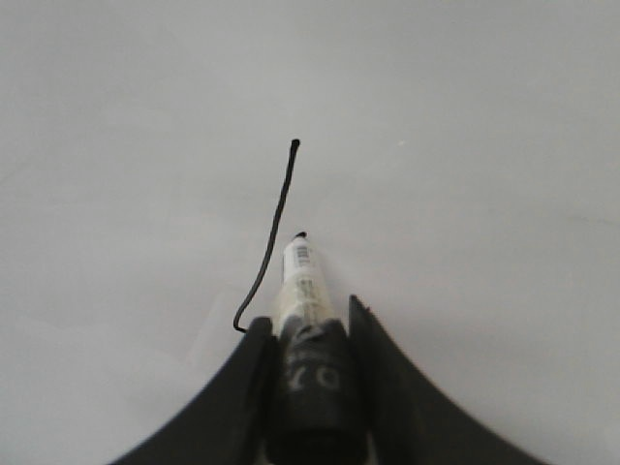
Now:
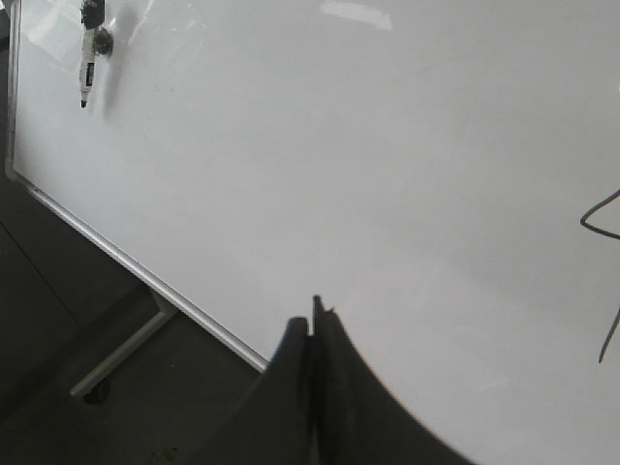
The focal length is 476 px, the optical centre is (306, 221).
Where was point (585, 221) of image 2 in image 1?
[237, 324]
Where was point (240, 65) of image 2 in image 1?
out of view
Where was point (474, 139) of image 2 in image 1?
[94, 254]
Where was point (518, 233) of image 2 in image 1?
[186, 348]
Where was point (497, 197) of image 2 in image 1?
[148, 313]
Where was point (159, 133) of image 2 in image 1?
out of view
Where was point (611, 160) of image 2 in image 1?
[230, 256]
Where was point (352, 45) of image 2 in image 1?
out of view
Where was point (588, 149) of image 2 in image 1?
[204, 249]
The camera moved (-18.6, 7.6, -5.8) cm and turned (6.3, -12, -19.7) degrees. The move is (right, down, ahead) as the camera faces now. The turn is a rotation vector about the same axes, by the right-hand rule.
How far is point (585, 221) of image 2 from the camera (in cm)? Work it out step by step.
Match in image 1: (237, 324)
Lens distortion: small
With the camera's turn undone = (237, 324) rotated by (-6.3, 12, 19.7) degrees = (295, 364)
Parallax in x = 295 - 585 = -290 px
Pixels from centre = 295 - 306 = -11 px
Depth = (focal length · move right - pixels from centre · move ahead) / parallax = (476 · (-18.6) - (-11) · (-5.8)) / (-290) = (-8853.6 - 63.8) / (-290) = -8917.4 / (-290) = 30.7 cm
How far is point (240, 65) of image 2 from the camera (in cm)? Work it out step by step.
Match in image 1: out of view, so can't triangulate
Depth by eye ≈ 45.3 cm
